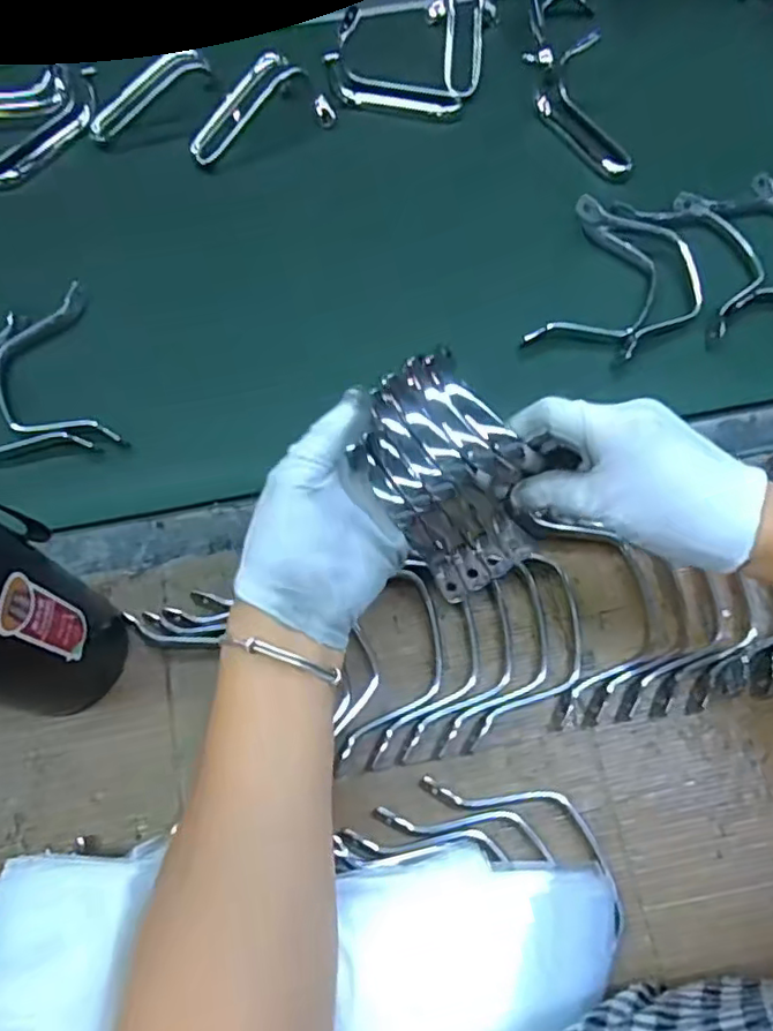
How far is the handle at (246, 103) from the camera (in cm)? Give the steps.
Edge pixels: (191, 156), (287, 60)
Real size ≈ 11.6 cm
Size in the image = sqrt((287 - 191)^2 + (156 - 60)^2) = 136 px
Focal length ≈ 710 px
Depth = focal length * real size / size in the image = 710 * 11.6 / 136 = 60.6 cm
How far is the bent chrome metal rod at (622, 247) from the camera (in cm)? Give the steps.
Edge pixels: (587, 194), (524, 349)
Real size ≈ 12.4 cm
Size in the image = sqrt((587 - 524)^2 + (349 - 194)^2) = 167 px
Depth = focal length * real size / size in the image = 710 * 12.4 / 167 = 52.7 cm
